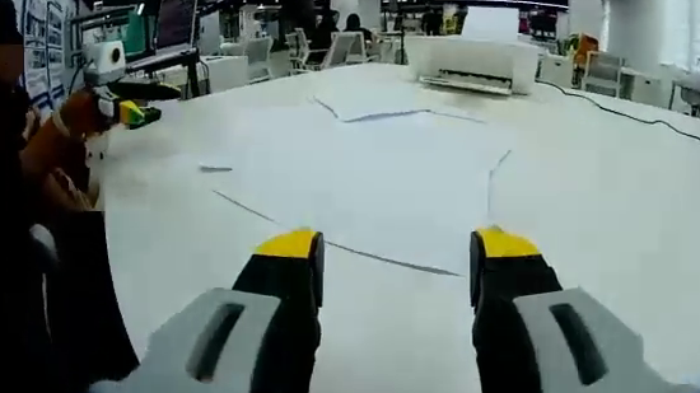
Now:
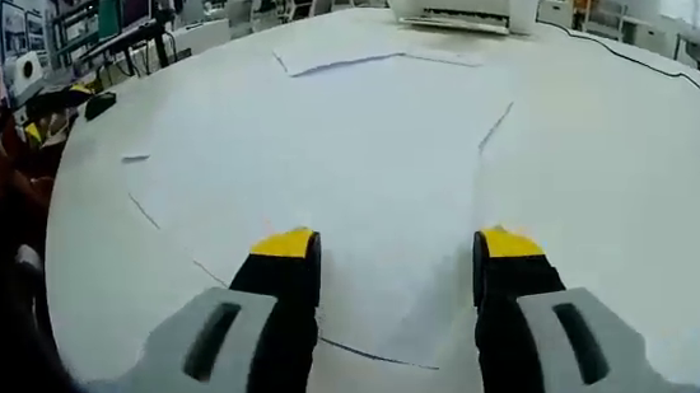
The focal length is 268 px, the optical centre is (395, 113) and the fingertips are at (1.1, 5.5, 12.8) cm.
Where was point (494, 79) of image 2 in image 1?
[497, 132]
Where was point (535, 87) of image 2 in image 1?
[529, 138]
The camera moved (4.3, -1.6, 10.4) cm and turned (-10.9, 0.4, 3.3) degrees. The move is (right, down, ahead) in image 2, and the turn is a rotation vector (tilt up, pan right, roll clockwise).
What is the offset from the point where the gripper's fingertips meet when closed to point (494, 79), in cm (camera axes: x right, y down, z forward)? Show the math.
Same point in image 1: (497, 132)
Lens distortion: small
Without the rotation = (497, 132) rotated by (10.9, -0.4, -3.3) degrees = (495, 75)
Parallax in y = 75 - 79 = -4 px, too small to triangulate
Estimated depth ≈ 32.2 cm
Right of the camera ≈ 12.5 cm
Down from the camera ≈ -4.3 cm
Offset = (right, down, depth) - fingertips = (12.5, -4.3, 32.2) - (1.1, 5.5, 12.8) = (11.4, -9.8, 19.4) cm
Between the fingers? no
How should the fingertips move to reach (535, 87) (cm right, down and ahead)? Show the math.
Same point in image 1: (529, 138)
Lens distortion: too large to triangulate
Estimated depth ≈ 29.8 cm
Right of the camera ≈ 17.2 cm
Down from the camera ≈ -3.2 cm
Offset = (right, down, depth) - fingertips = (17.2, -3.2, 29.8) - (1.1, 5.5, 12.8) = (16.1, -8.7, 17.0) cm
Between the fingers? no
